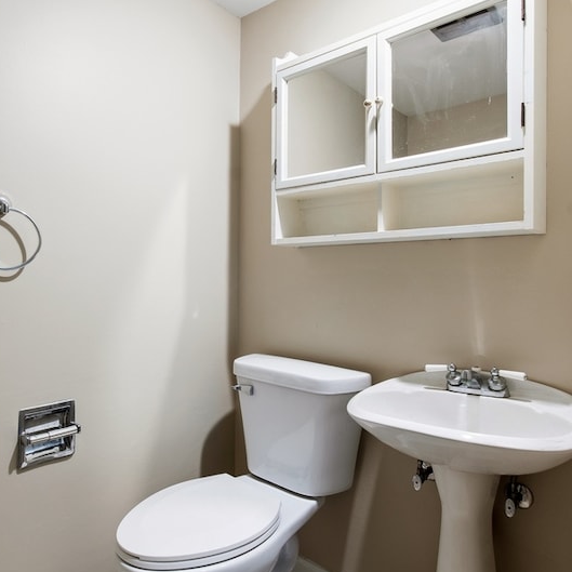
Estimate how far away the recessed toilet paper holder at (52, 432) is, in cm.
137.3
